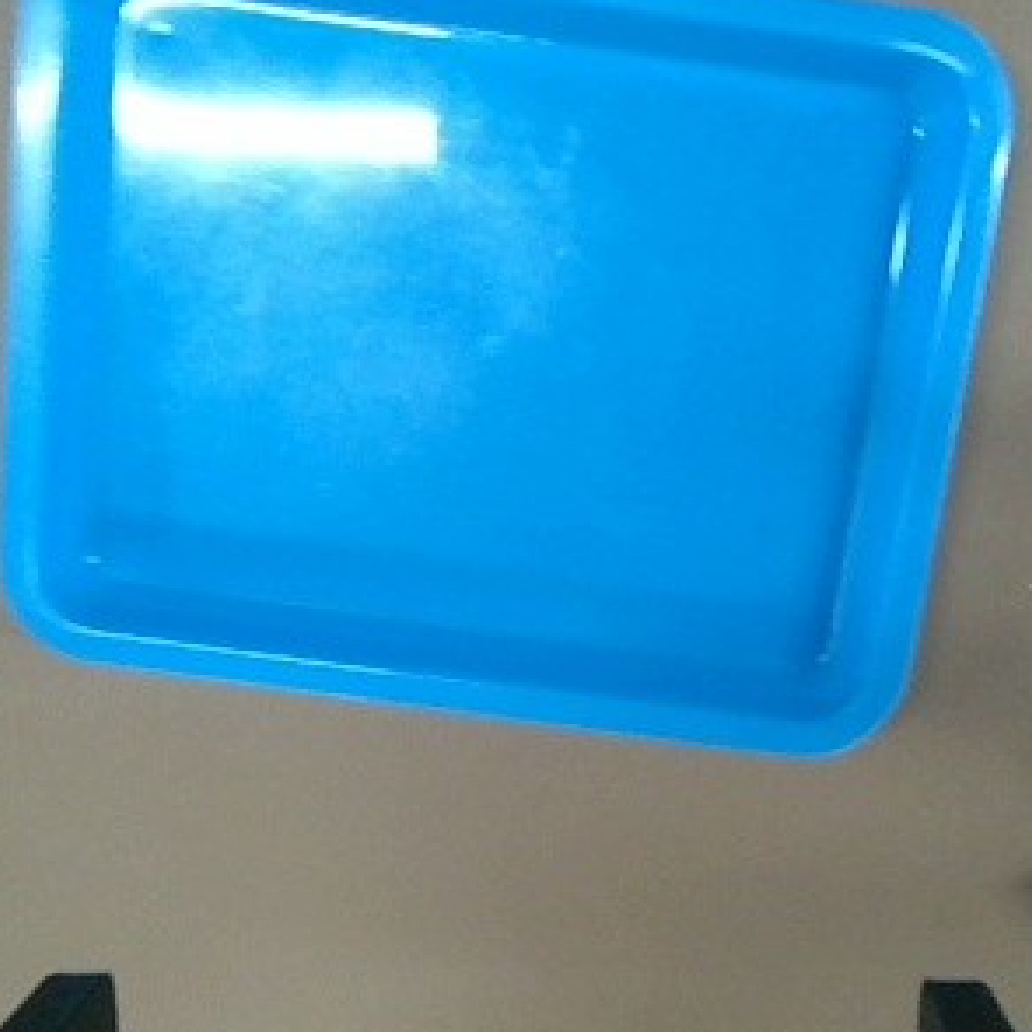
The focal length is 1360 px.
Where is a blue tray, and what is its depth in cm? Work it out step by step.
Location: (522, 348)
Edge pixels: (7, 265), (964, 398)
Apparent size = sqrt((964 - 7)^2 + (398 - 265)^2) = 966 px
Real size ≈ 33.5 cm
Distance from the camera = focal length * real size / apparent size = 1360 * 33.5 / 966 = 47.2 cm
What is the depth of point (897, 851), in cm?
54.3
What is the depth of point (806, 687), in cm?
51.4
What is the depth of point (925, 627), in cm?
52.3
